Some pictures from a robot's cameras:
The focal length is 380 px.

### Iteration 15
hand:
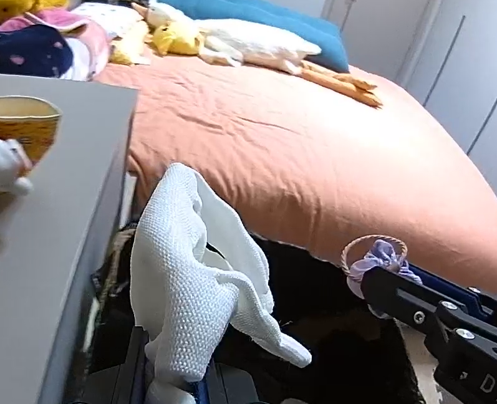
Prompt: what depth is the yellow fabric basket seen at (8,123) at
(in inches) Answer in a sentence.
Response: The yellow fabric basket seen at (8,123) sits about 9.0 inches away.

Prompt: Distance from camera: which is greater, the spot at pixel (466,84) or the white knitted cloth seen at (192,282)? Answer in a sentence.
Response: It's the spot at pixel (466,84).

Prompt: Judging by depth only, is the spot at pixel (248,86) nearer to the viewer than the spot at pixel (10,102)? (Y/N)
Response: N

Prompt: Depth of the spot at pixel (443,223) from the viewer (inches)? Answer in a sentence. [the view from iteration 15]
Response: The camera is 44.0 inches from the spot at pixel (443,223).


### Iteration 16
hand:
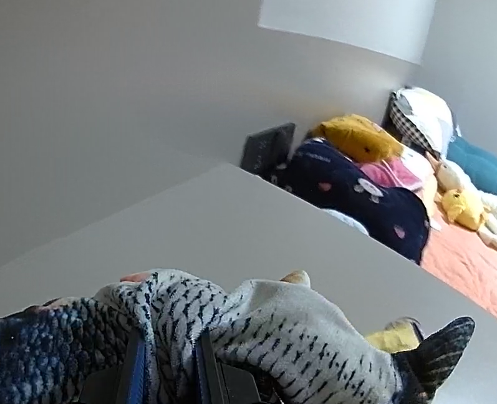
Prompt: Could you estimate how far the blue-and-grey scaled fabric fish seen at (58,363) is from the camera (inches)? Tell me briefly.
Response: Roughly 3.7 inches from the viewpoint.

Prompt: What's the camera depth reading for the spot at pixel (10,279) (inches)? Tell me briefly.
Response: 11.4 inches, roughly.

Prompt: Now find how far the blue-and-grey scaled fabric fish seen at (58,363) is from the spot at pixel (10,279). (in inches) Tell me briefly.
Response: 9.9 inches or so.


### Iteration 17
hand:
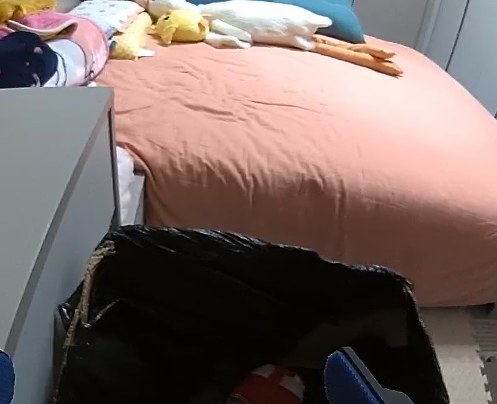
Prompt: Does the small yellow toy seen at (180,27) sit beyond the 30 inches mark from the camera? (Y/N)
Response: Y

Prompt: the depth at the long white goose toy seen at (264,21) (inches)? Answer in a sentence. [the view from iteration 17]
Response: It's roughly 57.2 inches from the lens.

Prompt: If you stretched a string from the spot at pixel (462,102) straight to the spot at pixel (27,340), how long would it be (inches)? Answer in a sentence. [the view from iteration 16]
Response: The distance is about 120.4 inches.

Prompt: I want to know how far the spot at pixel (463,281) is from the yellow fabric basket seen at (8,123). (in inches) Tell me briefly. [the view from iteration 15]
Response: Estimated: 53.0 inches.

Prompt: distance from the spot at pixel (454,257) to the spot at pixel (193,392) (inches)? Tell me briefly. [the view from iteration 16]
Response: Around 50.3 inches, point to point.

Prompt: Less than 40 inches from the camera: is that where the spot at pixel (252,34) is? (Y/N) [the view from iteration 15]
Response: N

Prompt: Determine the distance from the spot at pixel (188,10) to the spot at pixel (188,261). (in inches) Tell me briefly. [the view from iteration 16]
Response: Approximately 10.5 inches.

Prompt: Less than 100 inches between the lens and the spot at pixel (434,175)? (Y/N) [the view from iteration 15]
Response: Y

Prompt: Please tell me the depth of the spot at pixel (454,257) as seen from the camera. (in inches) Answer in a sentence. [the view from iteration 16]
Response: The camera is 45.3 inches from the spot at pixel (454,257).

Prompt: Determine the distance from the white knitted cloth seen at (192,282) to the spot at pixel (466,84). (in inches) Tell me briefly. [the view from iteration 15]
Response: approx 118.9 inches

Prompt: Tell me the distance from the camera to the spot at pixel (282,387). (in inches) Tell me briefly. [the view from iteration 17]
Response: Close to 16.6 inches.

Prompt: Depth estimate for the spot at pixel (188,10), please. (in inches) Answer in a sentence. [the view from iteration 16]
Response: Its depth is about 14.7 inches.

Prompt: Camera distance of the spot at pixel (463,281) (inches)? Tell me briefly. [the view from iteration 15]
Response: Looks like 45.8 inches.

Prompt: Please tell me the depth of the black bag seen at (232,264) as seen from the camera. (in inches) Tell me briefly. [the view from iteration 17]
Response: Roughly 13.6 inches.

